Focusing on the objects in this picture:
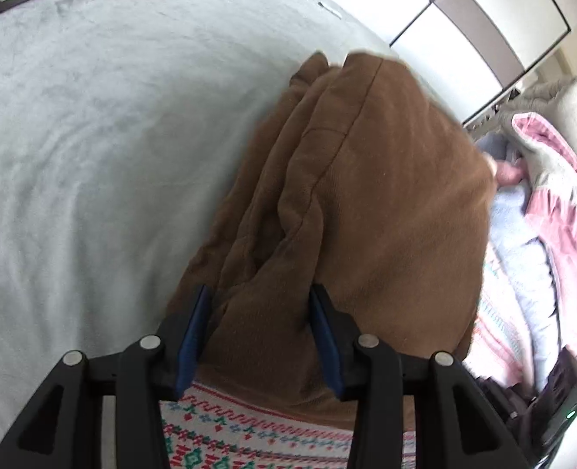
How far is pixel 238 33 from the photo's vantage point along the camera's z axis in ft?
0.936

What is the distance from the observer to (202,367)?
99 mm

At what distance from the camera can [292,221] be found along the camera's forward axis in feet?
0.399

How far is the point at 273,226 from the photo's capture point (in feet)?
0.427

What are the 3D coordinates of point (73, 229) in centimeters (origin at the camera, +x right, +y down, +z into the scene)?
(-12.3, -0.2, 11.5)

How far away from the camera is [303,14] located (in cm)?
49.7

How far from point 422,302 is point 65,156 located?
0.250 m

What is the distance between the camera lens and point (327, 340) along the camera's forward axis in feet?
0.282

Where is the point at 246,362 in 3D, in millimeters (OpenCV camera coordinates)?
(-17, 55, 102)

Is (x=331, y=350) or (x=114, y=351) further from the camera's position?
(x=114, y=351)

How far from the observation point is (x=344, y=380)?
6.8 centimetres

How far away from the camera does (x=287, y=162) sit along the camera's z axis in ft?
0.462

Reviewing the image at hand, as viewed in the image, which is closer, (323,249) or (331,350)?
(331,350)

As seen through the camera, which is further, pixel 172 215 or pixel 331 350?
pixel 172 215

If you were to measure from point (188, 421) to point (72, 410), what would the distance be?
0.091m

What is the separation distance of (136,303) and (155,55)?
0.232m

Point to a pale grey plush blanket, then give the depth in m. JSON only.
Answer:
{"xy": [63, 159], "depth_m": 0.121}

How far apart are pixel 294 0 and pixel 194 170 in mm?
722
